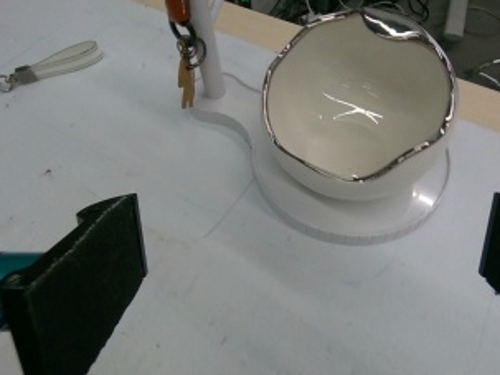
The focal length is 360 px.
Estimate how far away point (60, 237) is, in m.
0.284
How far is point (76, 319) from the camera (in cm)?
6.5
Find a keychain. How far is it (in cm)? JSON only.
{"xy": [190, 43], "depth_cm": 28.4}
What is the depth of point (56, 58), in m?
0.384
